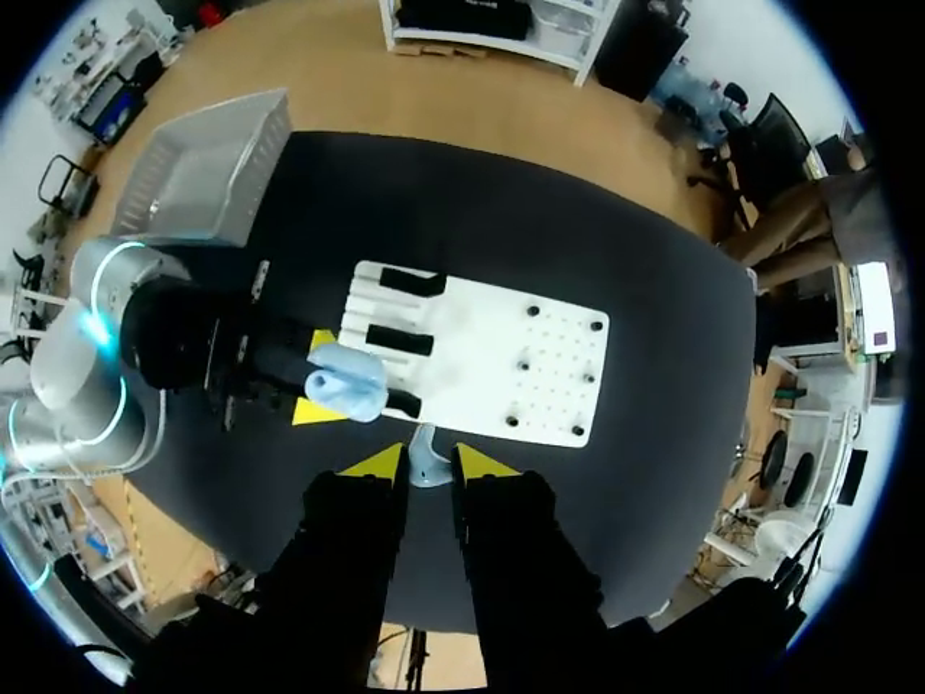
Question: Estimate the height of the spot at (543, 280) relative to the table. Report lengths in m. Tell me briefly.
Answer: Its height is 0.000 m.

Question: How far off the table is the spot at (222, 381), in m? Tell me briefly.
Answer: It's 0.145 m up.

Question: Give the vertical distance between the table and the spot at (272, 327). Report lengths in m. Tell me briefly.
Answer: It's 0.134 m up.

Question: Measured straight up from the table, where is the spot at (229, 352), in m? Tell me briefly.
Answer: Its height is 0.144 m.

